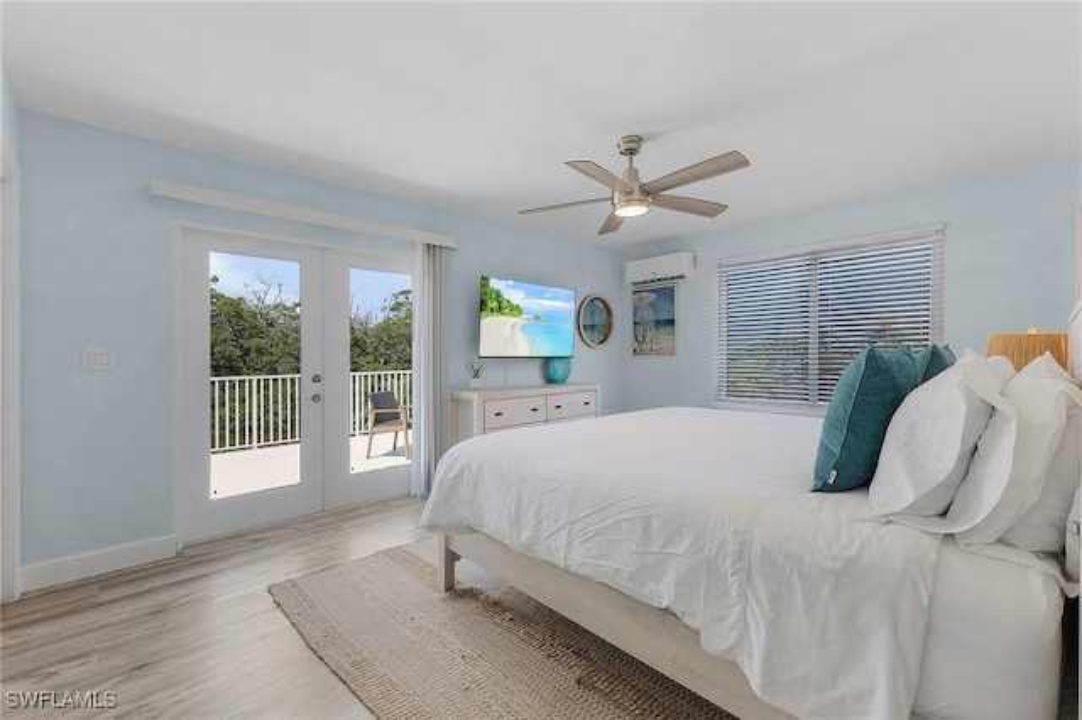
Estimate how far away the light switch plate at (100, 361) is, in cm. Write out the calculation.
Edge pixels: (81, 360), (114, 360)
Actual span ≈ 18.3 cm
Apparent span = 114 - 81 = 33 px
Focal length ≈ 480 px
Depth = focal length × actual span / apparent span = 480 × 18.3 / 33 = 266.2 cm
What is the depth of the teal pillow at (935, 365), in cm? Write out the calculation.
Edge pixels: (919, 381), (956, 357)
Actual span ≈ 13.8 cm
Apparent span = √((956 - 919)² + (381 - 357)²) = 44 px
Depth = focal length × actual span / apparent span = 480 × 13.8 / 44 = 150.5 cm
